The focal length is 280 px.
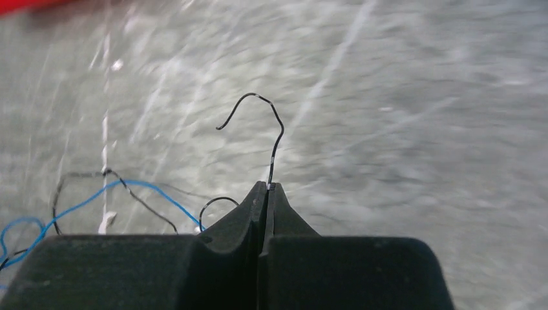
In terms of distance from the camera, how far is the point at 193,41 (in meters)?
0.203

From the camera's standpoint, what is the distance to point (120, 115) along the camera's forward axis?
21.9 cm

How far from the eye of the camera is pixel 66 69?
216 millimetres

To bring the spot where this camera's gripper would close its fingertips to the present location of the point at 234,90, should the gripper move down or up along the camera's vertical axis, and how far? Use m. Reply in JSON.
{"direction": "up", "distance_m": 0.065}

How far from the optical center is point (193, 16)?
0.200 meters

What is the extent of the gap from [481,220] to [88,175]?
0.312 m

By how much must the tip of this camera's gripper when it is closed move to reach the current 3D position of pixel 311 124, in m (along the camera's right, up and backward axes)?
(0.030, 0.040, -0.056)

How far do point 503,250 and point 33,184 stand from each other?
0.384m

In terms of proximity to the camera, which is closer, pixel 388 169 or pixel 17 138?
pixel 388 169

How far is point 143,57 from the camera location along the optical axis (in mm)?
209

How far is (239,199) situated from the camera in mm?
222

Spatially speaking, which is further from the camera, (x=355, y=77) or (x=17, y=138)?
(x=17, y=138)

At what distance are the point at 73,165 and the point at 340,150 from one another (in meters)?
0.217

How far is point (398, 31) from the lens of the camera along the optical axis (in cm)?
18.9

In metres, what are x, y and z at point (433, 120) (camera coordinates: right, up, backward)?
(0.109, 0.023, -0.197)

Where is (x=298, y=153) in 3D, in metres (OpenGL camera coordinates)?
(0.014, 0.000, -0.210)

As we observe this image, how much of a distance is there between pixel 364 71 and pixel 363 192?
0.289ft

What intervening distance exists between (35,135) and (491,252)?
14.73 inches

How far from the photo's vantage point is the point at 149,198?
0.229 m

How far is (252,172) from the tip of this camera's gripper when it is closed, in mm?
69

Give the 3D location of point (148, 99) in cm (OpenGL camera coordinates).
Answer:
(-10.0, 4.1, -21.4)

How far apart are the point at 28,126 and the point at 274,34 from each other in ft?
0.702

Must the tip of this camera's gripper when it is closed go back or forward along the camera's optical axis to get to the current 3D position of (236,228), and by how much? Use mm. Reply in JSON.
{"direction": "back", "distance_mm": 66}

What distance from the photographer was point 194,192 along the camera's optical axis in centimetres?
22.4
